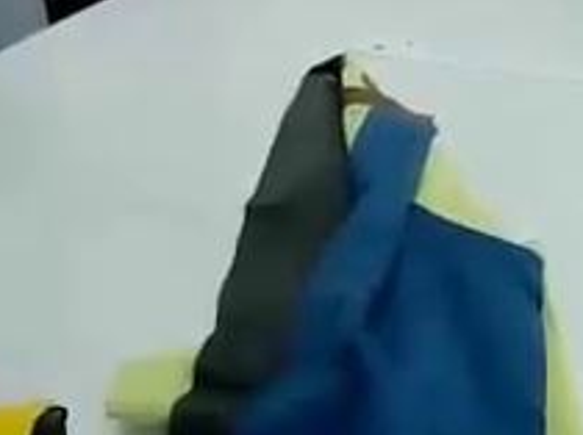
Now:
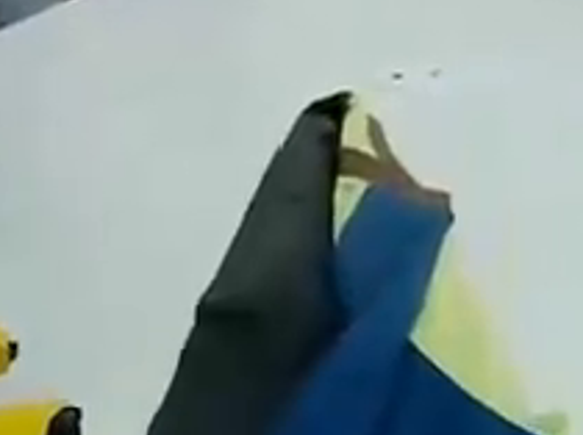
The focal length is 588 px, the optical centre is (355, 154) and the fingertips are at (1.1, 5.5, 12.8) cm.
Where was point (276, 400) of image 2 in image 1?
[315, 254]
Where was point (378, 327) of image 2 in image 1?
[389, 195]
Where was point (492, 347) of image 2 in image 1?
[477, 201]
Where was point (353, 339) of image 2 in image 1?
[370, 202]
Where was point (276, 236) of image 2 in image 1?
[299, 159]
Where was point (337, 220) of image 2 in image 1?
[348, 134]
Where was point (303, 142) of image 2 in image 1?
[311, 93]
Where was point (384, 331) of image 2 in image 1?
[393, 197]
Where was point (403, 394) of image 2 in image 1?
[412, 234]
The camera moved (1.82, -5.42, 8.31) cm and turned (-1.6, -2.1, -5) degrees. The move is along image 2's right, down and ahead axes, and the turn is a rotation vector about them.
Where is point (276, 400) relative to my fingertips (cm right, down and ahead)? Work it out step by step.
In image 1: (315, 254)
Lens distortion: too large to triangulate
Depth ≈ 21.0 cm
Right of the camera ≈ -3.0 cm
Down from the camera ≈ 9.5 cm
From the fingertips = (right, down, depth) − fingertips = (-3.0, 9.5, 21.0) − (1.1, 5.5, 12.8) = (-4.1, 4.0, 8.2) cm
Between the fingers? no
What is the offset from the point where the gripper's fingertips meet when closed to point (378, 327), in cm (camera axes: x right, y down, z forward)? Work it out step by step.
In image 1: (389, 195)
Lens distortion: small
With the camera's turn undone = (389, 195) rotated by (1.6, 2.1, 5) degrees = (408, 182)
Parallax in y = 182 − 327 = -145 px
Pixels from centre = 182 − 154 = 28 px
Depth = (focal length × move down − pixels from centre × move ahead) / parallax = (588 × (-5.42) − 28 × 8.31) / (-145) = (-3186.96 − 232.68) / (-145) = -3419.64 / (-145) = 23.6 cm
Right of the camera ≈ 1.0 cm
Down from the camera ≈ 7.2 cm
From the fingertips = (right, down, depth) − fingertips = (1.0, 7.2, 23.6) − (1.1, 5.5, 12.8) = (-0.1, 1.7, 10.8) cm
Between the fingers? no
